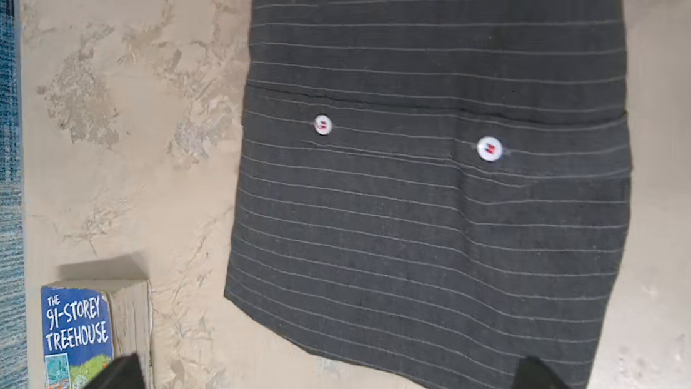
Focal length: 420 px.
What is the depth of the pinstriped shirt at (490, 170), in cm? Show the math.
True span: about 23.3 cm
Opposite edges: (241, 147), (631, 184)
Span in the image = sqrt((631 - 241)^2 + (184 - 147)^2) = 392 px
Distance = focal length * true span / span in the image = 420 * 23.3 / 392 = 25.0 cm
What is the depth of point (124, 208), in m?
0.416
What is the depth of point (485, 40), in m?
0.204
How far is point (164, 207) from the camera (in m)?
0.395
